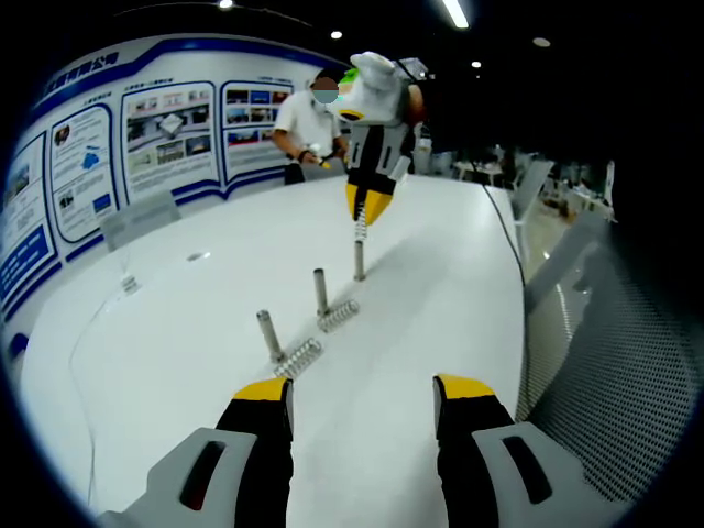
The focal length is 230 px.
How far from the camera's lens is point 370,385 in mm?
186

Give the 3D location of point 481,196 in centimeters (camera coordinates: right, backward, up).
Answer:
(59.4, -97.6, 35.6)

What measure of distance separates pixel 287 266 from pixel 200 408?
0.875ft

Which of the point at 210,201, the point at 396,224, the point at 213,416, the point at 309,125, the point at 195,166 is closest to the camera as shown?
the point at 213,416

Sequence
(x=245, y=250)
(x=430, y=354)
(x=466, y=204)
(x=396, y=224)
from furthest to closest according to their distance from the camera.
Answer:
(x=466, y=204)
(x=396, y=224)
(x=245, y=250)
(x=430, y=354)

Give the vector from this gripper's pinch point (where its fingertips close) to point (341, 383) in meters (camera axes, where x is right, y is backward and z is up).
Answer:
(-0.018, -0.073, -0.041)

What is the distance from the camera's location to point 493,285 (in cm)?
31.7

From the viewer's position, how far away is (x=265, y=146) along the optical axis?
2.113m

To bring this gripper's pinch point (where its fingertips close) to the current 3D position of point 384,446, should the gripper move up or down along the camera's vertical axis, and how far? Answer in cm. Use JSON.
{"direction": "down", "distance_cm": 7.1}

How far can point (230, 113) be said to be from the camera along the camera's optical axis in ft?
5.332

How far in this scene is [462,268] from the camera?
36.4 centimetres

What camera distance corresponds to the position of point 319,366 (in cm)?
20.5

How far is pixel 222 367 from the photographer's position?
0.193 meters

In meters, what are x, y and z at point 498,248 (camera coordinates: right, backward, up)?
(0.307, -0.442, 0.048)

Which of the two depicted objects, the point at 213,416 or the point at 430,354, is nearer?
the point at 213,416

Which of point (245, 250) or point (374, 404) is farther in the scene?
point (245, 250)

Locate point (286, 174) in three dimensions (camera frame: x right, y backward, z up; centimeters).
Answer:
(-50.9, -150.6, 68.1)

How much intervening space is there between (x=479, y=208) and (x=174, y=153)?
2247 mm

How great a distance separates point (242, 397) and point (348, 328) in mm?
180

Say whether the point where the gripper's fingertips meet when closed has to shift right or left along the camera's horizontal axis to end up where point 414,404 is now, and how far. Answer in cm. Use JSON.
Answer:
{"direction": "right", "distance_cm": 4.3}

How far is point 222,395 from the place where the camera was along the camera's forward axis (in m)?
0.165

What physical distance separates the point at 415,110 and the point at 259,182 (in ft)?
7.915

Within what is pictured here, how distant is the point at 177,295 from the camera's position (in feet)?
0.984

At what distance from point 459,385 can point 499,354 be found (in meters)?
0.161

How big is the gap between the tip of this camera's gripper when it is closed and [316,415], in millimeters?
82

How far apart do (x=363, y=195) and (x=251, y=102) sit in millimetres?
2444

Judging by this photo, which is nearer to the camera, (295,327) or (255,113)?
(295,327)
